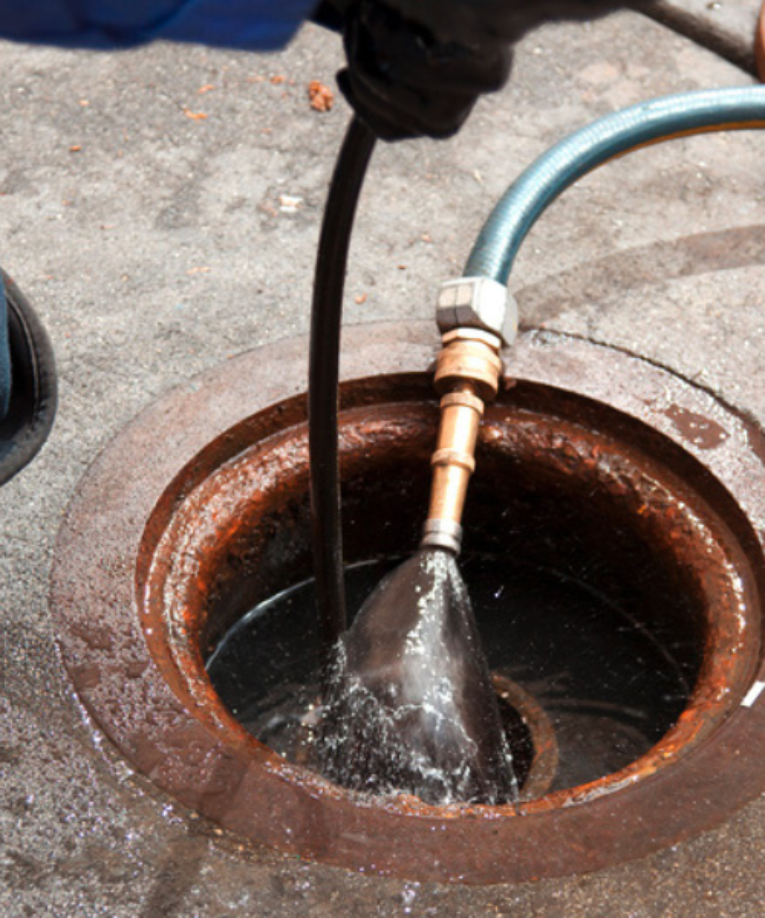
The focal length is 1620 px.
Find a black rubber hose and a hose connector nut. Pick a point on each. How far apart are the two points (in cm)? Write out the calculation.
Black rubber hose: pixel (326, 380), depth ≈ 104.4 cm
Hose connector nut: pixel (478, 308), depth ≈ 124.1 cm
Difference in the image plane ≈ 12.7 cm
Depth difference = 124.1 - 104.4 = 19.7 cm
Straight-line distance = √(difference in the image plane² + depth difference²) = √(12.7² + 19.7²) = 23.4 cm
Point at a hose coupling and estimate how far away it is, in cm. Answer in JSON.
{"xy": [459, 426], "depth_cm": 123.7}
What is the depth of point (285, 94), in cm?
154.8
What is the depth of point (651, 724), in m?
1.352
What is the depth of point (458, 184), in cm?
145.9
